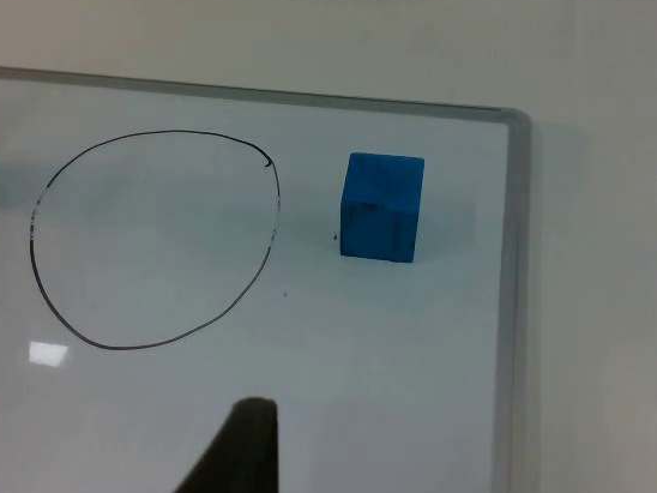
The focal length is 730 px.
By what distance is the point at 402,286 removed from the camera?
46.7cm

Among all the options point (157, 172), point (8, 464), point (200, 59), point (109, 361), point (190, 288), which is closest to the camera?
point (8, 464)

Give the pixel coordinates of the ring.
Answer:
[155,238]

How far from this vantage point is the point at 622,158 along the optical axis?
54.2 centimetres

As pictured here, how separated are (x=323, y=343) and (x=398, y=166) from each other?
12.2cm

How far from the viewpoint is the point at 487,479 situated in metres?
0.382

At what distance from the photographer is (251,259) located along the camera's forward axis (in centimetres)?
48.6

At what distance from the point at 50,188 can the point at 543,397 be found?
0.372 m

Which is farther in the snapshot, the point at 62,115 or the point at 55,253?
the point at 62,115

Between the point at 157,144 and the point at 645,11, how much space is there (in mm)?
448

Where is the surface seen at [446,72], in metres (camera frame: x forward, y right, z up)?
(0.623, 0.099, 0.147)

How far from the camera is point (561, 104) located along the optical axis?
586mm

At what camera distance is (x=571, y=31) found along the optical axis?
655 mm

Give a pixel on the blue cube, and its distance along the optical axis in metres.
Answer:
[381, 206], 0.442 metres

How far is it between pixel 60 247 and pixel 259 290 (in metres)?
0.146

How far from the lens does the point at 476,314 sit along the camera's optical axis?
1.477ft

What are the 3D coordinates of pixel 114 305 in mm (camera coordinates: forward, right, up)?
(465, -137, -38)

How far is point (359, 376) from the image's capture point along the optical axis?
0.424 meters

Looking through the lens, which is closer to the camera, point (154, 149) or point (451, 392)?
point (451, 392)
